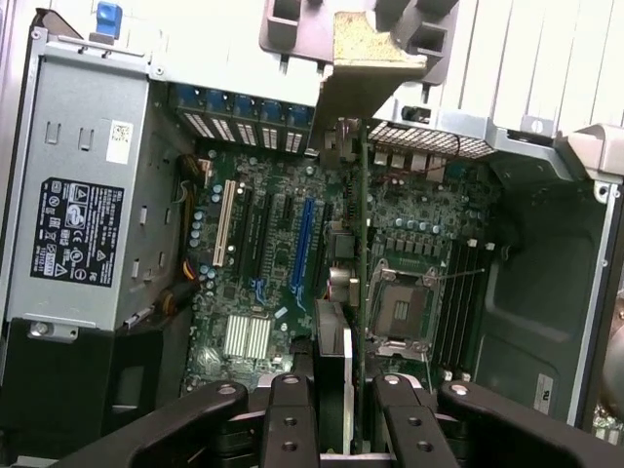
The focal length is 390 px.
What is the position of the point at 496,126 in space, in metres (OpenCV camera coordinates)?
(0.132, -0.080, 0.272)

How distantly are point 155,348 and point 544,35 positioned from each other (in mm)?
517

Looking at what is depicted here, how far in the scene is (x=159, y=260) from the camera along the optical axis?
329 millimetres

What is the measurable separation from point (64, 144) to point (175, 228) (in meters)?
0.137

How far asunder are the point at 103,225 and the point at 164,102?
0.320ft

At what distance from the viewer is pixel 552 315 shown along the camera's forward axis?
31.4cm

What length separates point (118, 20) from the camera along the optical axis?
0.806 ft

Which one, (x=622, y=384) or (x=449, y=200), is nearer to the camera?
(x=449, y=200)

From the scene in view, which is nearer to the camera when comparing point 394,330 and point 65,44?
point 65,44

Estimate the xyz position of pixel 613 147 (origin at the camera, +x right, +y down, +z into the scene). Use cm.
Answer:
(21.3, -6.4, 26.7)

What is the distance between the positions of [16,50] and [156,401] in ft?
1.235

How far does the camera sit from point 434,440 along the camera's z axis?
0.259ft

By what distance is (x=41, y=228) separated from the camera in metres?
0.238

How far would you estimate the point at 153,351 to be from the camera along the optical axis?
10.82 inches

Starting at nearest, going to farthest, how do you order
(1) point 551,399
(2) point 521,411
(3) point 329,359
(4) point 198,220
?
(2) point 521,411
(3) point 329,359
(1) point 551,399
(4) point 198,220

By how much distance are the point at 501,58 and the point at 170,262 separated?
0.423m

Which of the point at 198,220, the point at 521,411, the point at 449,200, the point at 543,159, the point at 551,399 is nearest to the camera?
the point at 521,411

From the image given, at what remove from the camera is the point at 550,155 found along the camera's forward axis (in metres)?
0.279

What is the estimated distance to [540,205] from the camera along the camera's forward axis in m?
0.350

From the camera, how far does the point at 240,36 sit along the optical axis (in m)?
0.405

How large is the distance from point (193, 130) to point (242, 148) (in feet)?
0.183

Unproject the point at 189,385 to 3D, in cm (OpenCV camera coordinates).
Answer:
(-12.4, 15.0, 39.1)
